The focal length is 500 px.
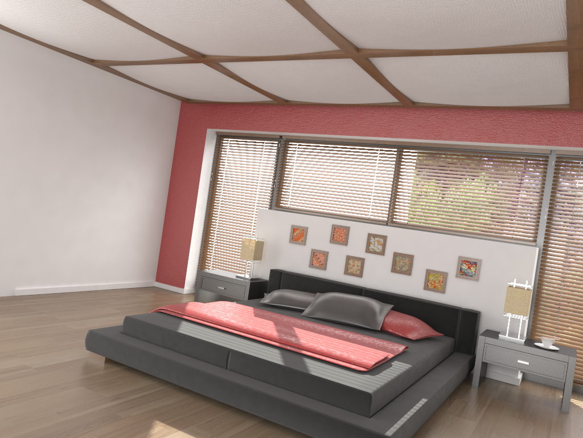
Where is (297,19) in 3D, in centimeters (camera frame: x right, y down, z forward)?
(4, -122, 310)

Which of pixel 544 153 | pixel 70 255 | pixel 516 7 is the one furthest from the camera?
pixel 70 255

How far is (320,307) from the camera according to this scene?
174 inches

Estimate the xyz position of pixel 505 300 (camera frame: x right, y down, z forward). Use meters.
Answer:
(1.77, 0.68, 4.18)

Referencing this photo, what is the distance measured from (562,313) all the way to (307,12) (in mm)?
3480

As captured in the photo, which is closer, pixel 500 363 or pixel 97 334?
pixel 97 334

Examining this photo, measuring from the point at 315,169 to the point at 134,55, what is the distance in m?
2.32

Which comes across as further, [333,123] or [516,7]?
[333,123]

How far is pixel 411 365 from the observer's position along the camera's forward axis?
330 centimetres

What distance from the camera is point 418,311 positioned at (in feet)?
15.2

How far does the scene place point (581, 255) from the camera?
442cm

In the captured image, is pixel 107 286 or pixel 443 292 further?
pixel 107 286

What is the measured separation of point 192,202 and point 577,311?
4.36 m

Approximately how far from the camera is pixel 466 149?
4995 millimetres

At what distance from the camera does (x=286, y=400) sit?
106 inches

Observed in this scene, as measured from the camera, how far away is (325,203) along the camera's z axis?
5.67 metres

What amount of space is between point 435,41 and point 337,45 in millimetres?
682

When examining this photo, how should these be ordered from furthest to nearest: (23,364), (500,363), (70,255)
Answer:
(70,255), (500,363), (23,364)

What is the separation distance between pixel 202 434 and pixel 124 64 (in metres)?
3.58

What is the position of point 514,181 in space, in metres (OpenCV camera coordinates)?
(2.10, -0.36, 4.74)

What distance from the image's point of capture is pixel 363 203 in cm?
547

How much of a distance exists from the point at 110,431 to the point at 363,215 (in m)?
3.64

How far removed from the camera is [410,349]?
3744mm
